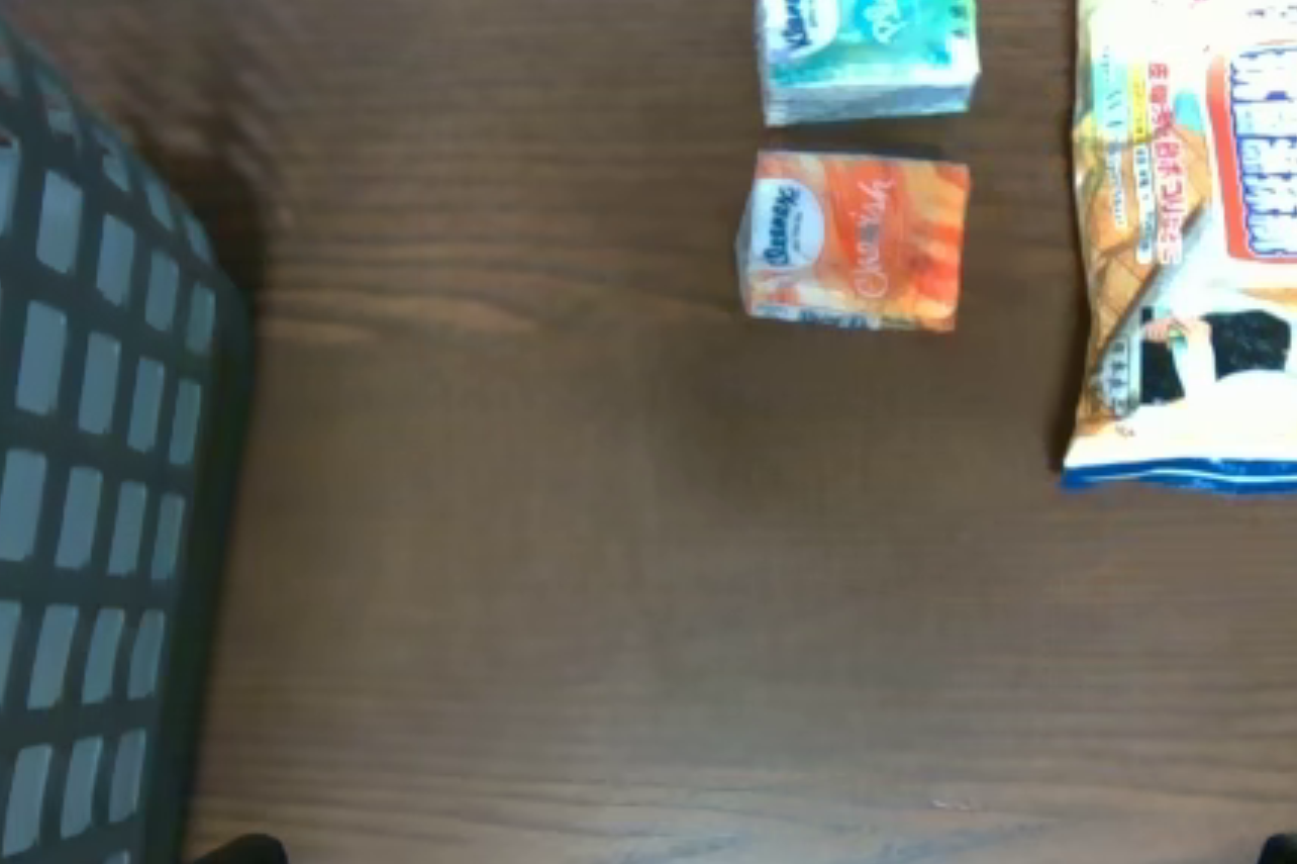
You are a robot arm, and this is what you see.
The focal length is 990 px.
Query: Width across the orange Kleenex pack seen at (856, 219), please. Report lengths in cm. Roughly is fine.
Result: 7 centimetres
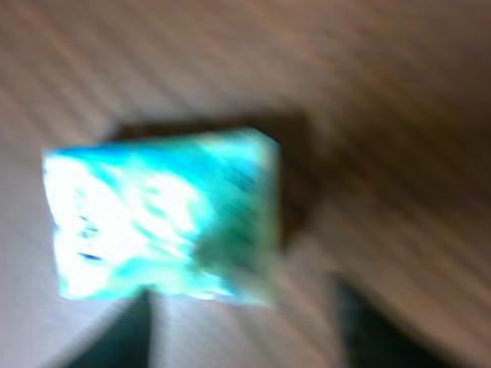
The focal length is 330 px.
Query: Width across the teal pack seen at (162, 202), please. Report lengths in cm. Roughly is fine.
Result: 5 centimetres
